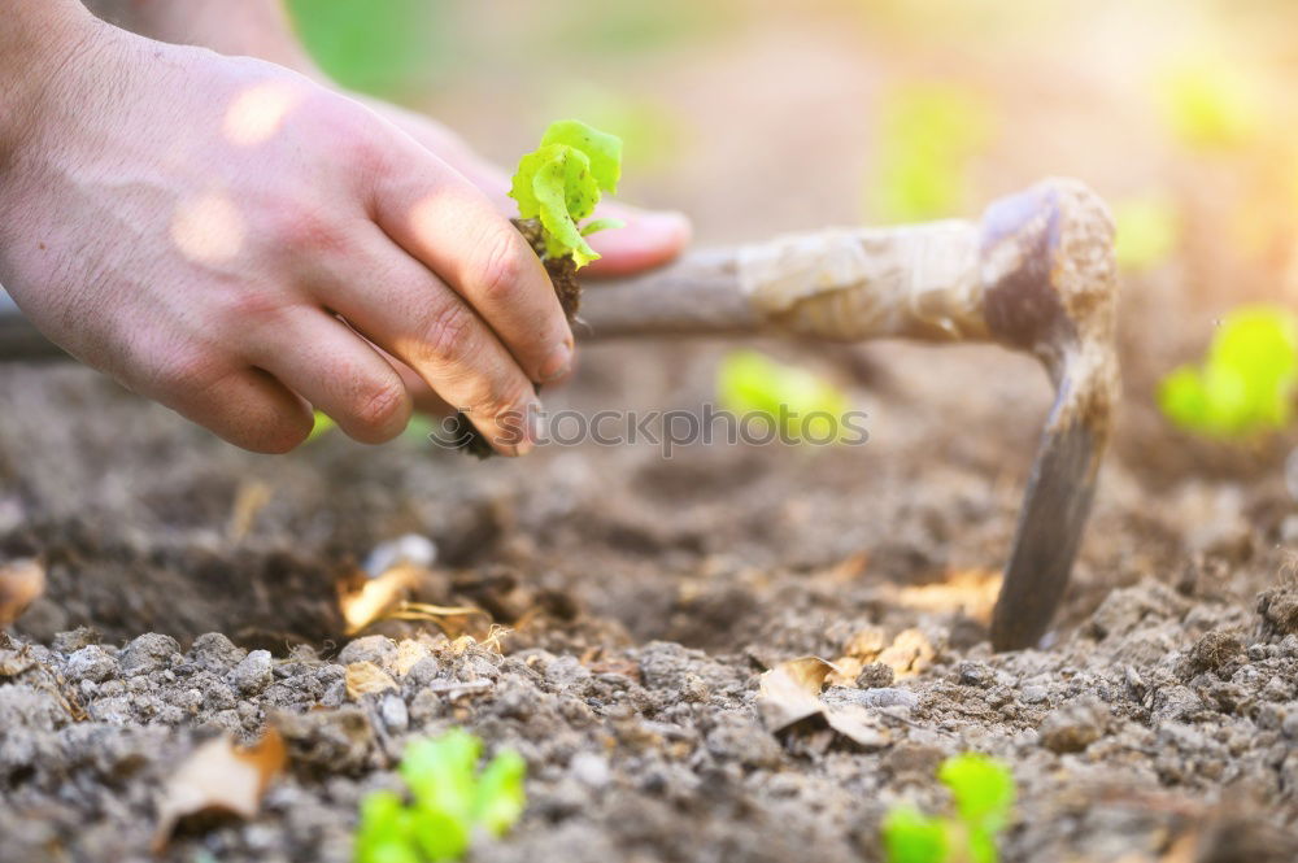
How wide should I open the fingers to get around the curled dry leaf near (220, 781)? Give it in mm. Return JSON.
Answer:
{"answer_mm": 21}
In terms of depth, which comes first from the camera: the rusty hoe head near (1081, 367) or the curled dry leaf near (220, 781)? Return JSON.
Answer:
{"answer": "curled dry leaf"}
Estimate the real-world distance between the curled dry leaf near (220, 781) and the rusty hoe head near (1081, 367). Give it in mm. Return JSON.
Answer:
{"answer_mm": 308}
